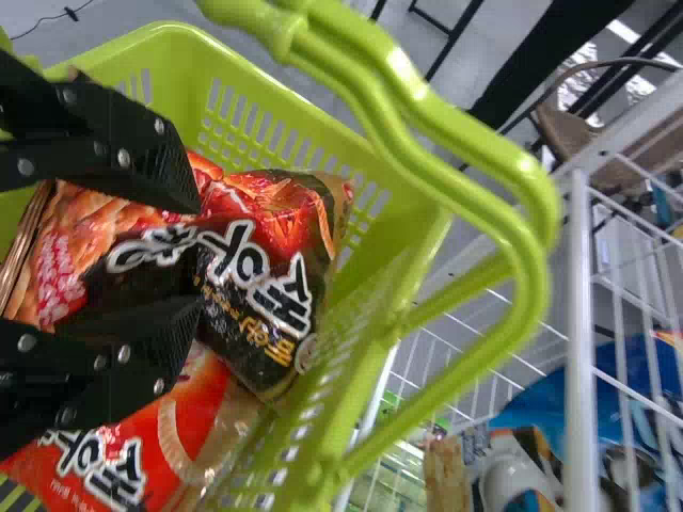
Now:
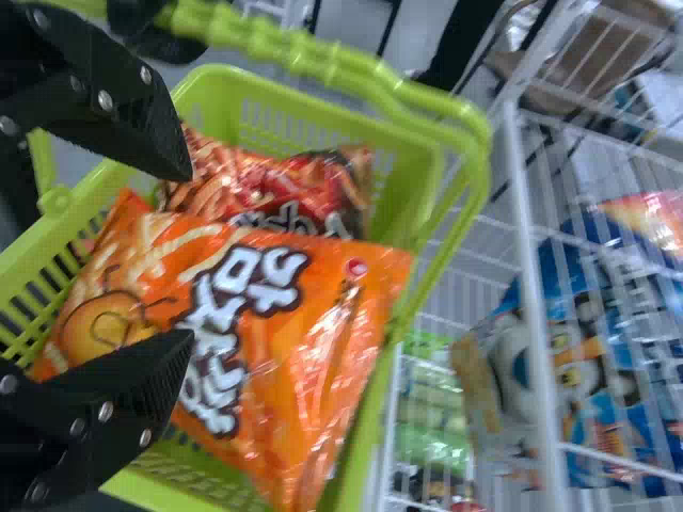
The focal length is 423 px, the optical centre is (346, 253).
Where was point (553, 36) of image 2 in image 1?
[664, 106]
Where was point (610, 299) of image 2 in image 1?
[657, 469]
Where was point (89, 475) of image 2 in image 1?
on the gripper
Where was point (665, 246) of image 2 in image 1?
out of view
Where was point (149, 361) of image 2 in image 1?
on the gripper
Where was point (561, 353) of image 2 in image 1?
out of view
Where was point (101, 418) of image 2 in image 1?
on the gripper
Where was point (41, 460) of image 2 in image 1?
on the gripper
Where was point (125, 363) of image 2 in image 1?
on the gripper
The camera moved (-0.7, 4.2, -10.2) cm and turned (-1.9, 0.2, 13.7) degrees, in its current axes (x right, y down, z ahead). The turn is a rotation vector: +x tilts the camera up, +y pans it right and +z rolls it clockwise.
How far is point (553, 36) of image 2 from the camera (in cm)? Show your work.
Match in image 1: (664, 106)
Lens distortion: small
Without the rotation = (664, 106) rotated by (1.9, -0.2, -13.7) degrees = (620, 18)
Disparity in x = 620 - 553 = 67 px
Pixels from centre = 620 - 346 = 274 px
Depth = (focal length · move right - pixels from centre · move ahead) / disparity = (423 · (-0.7) - 274 · (-10.2)) / 67 = (-296.1 - (-2794.8)) / 67 = 2498.7 / 67 = 37.3 cm
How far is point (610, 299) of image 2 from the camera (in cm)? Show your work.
Match in image 1: (657, 469)
Lens distortion: small
Without the rotation = (657, 469) rotated by (1.9, -0.2, -13.7) degrees = (691, 373)
Disparity in x = 691 - 610 = 81 px
Pixels from centre = 691 - 346 = 345 px
Depth = (focal length · move right - pixels from centre · move ahead) / disparity = (423 · (-0.7) - 345 · (-10.2)) / 81 = (-296.1 - (-3519)) / 81 = 3222.9 / 81 = 39.8 cm
